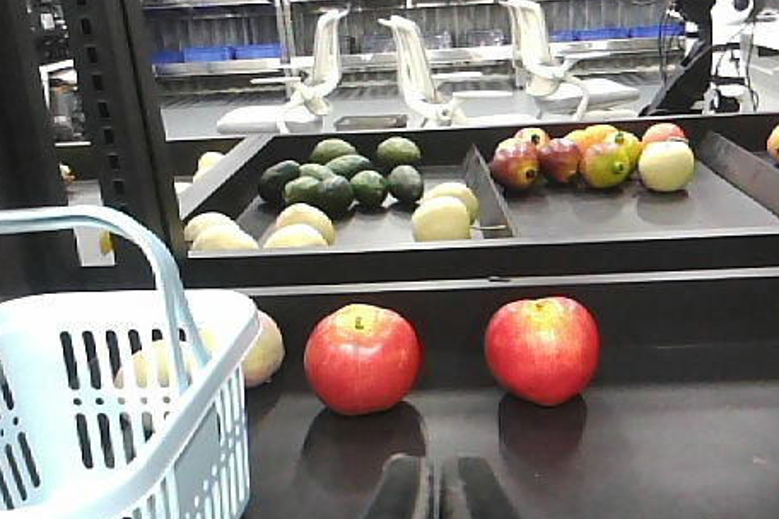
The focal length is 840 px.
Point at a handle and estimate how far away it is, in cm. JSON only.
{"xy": [159, 258], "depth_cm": 42.7}
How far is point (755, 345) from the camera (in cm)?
80.2
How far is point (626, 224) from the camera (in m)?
1.174
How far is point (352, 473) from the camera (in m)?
0.639
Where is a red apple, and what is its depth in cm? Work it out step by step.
Location: (361, 359)
Opposite edges: (304, 359), (421, 359)
Apparent span = 421 - 304 = 117 px
Real span ≈ 9.8 cm
Depth = focal length · real span / apparent span = 840 · 9.8 / 117 = 70.4 cm
